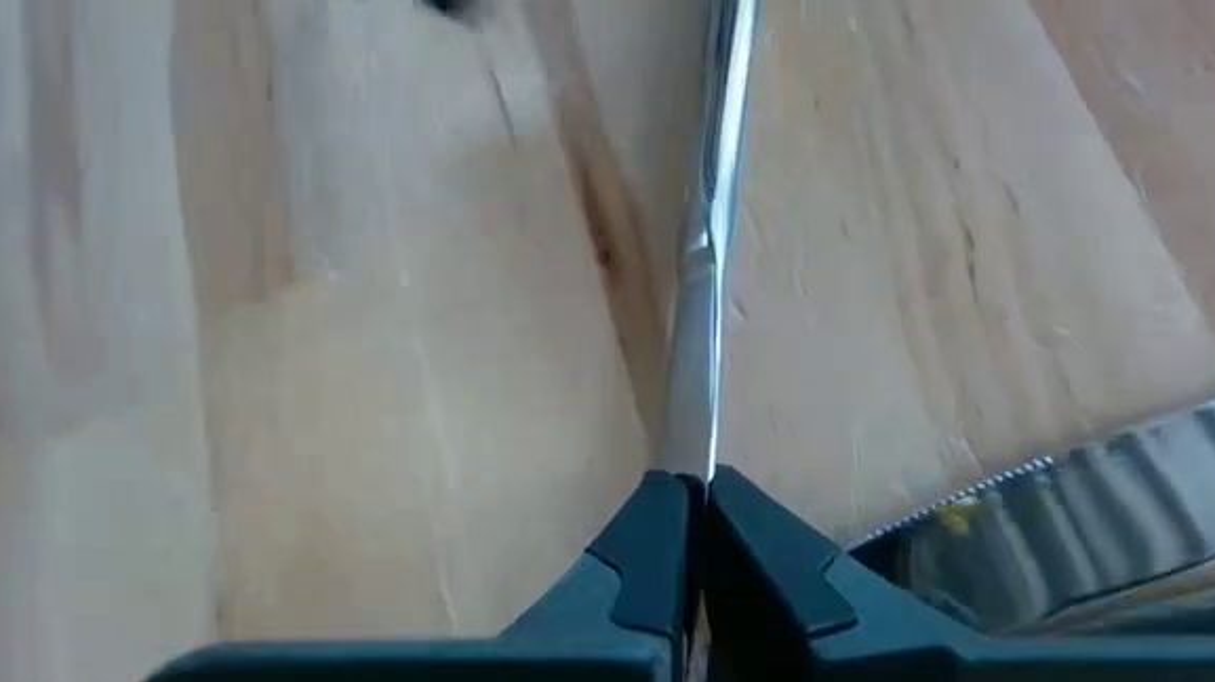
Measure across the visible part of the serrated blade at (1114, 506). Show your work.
True size ≈ 2.0 cm
Opposite edges: (1092, 442), (1140, 581)
Apparent size = √((1140 − 1092)² + (581 − 442)²) = 147 px
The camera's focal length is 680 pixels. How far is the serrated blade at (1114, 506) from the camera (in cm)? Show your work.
Depth = focal length × true size ÷ apparent size = 680 × 2.0 ÷ 147 = 9.3 cm
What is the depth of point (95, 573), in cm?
13.2
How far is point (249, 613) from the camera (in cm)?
12.3
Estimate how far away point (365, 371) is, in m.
0.13
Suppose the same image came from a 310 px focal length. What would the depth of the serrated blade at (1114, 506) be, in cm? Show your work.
Depth = focal length × true size ÷ apparent size = 310 × 2.0 ÷ 147 = 4.2 cm
